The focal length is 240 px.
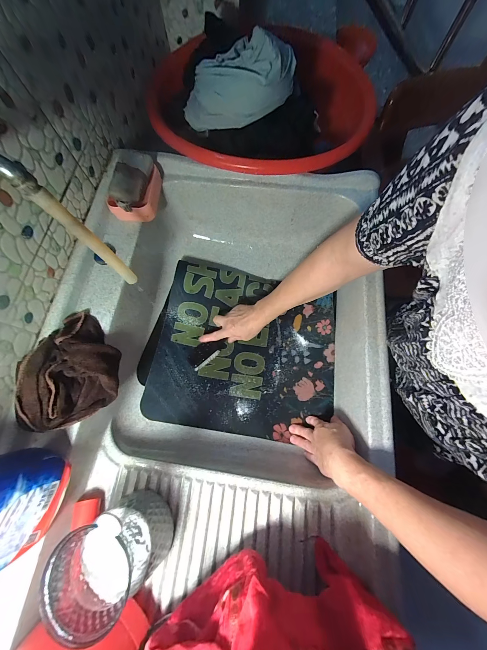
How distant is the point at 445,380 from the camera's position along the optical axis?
0.24m

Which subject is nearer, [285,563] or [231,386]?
[285,563]

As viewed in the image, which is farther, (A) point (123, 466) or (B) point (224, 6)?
(B) point (224, 6)

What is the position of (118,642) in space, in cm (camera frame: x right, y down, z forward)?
(-14.9, 37.7, 28.1)

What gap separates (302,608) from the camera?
255 millimetres

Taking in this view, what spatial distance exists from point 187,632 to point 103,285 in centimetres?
48.3

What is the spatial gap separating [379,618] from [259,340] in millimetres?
457

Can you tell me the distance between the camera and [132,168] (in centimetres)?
45.5

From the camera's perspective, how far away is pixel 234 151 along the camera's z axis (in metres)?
0.52

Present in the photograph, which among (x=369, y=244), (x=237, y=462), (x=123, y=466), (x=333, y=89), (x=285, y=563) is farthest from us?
(x=333, y=89)

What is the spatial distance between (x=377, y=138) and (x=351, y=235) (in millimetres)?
622

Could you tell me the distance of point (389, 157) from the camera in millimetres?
779

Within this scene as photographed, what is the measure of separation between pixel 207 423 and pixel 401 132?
1.00m

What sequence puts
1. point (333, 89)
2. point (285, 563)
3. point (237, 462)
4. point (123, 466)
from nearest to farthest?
point (285, 563) → point (123, 466) → point (237, 462) → point (333, 89)

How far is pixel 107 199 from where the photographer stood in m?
0.46

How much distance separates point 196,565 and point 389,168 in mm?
1158

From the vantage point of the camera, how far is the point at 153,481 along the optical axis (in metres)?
0.39

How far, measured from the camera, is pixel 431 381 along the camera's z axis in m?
0.26

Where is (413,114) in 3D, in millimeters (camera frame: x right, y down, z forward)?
(491, -607, 682)

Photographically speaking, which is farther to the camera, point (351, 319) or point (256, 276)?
point (256, 276)

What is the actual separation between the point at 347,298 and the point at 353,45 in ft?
2.33

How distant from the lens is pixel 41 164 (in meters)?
0.35

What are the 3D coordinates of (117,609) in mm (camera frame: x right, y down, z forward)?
(-135, 305, 253)
